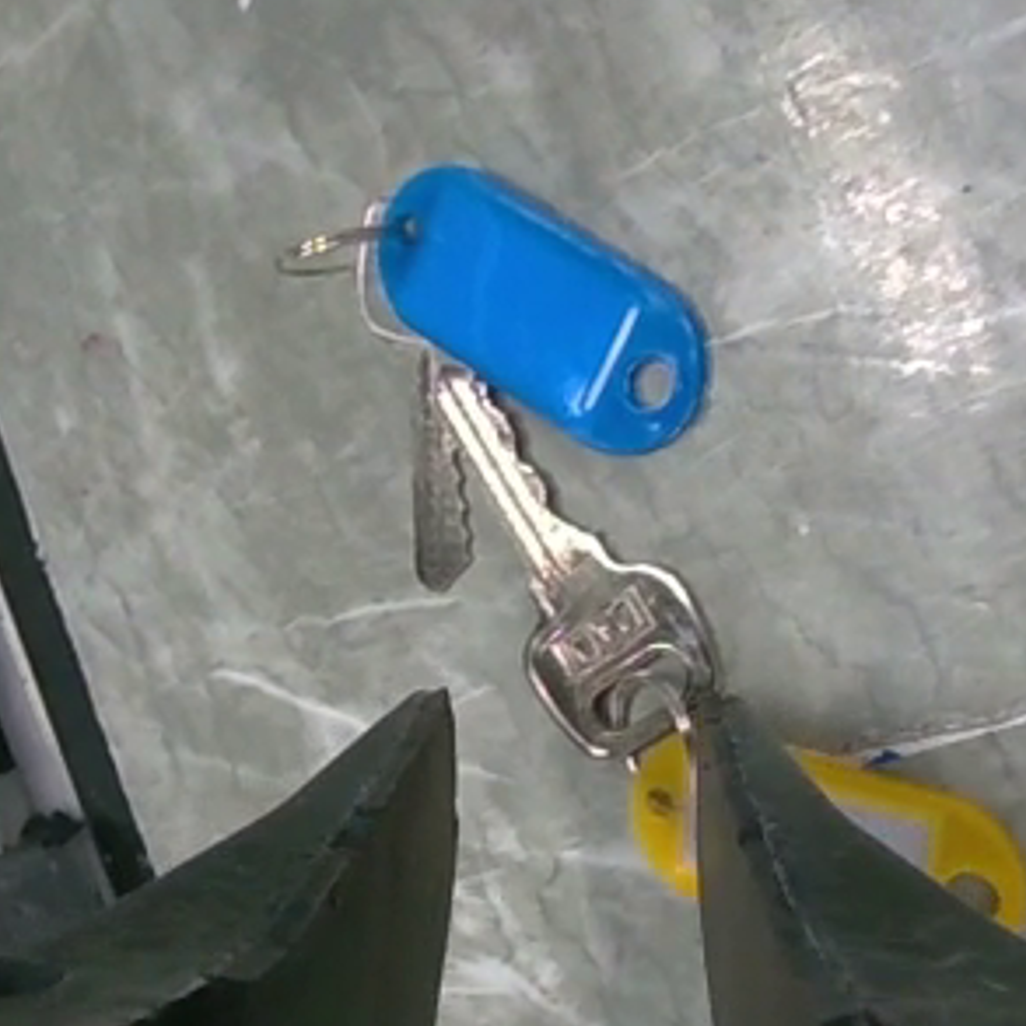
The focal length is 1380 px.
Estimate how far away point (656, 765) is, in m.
0.173
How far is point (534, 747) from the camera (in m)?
0.184
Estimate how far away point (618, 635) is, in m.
0.174
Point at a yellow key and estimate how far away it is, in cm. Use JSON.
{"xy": [936, 831], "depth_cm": 15.4}
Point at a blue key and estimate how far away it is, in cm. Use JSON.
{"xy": [572, 330], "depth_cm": 16.4}
